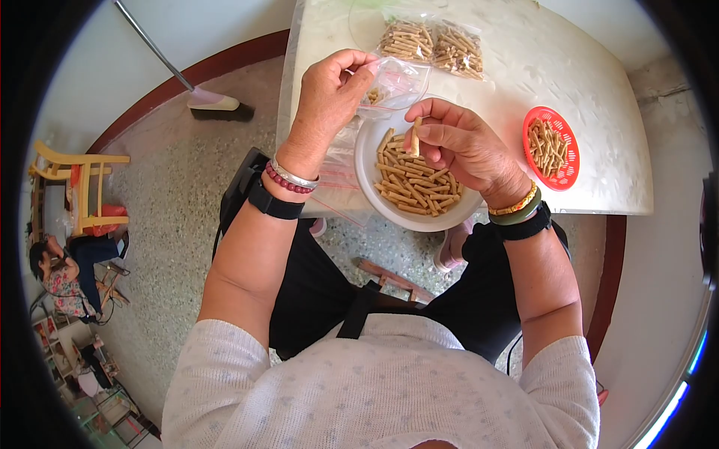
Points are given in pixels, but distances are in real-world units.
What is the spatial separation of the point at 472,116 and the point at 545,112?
29.3 centimetres

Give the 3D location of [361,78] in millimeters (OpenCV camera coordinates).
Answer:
(-7, -149, 191)

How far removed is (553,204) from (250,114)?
3.374 ft

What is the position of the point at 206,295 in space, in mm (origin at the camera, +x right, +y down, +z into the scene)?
(-197, 80, 222)

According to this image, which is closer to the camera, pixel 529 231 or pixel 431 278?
pixel 529 231

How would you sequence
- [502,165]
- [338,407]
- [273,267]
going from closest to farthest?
[338,407] → [502,165] → [273,267]

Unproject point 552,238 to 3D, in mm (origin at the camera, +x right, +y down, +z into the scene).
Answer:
(215, 9, 206)

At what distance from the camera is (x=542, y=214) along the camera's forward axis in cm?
20.2

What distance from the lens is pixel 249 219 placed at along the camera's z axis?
8.94 inches

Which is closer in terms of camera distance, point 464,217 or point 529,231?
point 529,231

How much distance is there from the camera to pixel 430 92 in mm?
346

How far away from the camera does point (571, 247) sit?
0.837 metres

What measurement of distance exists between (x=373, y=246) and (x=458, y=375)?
0.629 meters

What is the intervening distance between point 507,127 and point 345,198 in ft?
1.097

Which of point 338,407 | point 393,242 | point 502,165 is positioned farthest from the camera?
point 393,242

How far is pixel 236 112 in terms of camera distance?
71.0 cm

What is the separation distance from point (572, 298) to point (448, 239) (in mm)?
539

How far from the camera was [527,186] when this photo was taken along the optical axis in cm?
19.6

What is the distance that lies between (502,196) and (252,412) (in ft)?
0.999

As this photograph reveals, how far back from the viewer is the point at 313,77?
176 mm

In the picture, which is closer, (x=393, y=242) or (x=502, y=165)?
(x=502, y=165)

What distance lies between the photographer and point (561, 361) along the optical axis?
0.503 ft

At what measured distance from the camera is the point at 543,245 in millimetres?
207
